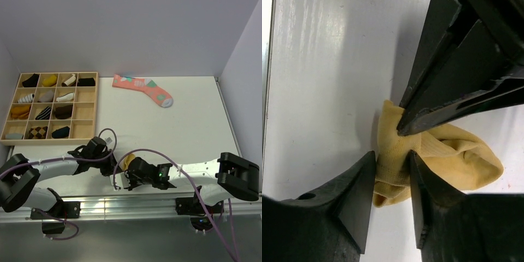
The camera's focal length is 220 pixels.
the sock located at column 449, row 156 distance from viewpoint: 17.6 centimeters
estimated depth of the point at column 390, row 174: 14.2 centimeters
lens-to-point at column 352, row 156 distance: 16.0 centimeters
